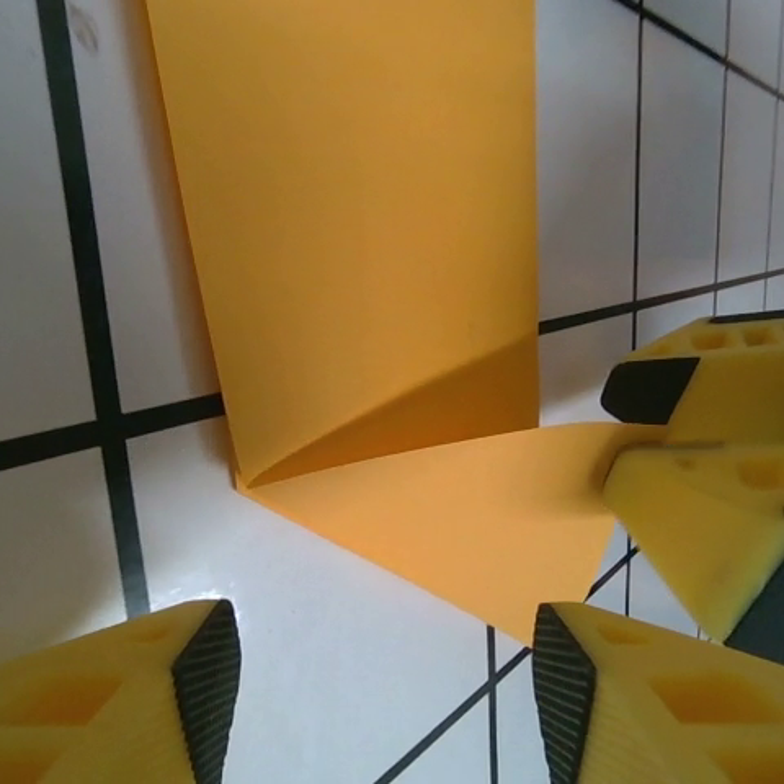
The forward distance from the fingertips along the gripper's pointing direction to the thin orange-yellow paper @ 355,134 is 2.6 in.
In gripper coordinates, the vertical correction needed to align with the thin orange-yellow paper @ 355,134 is 2.4 in up.
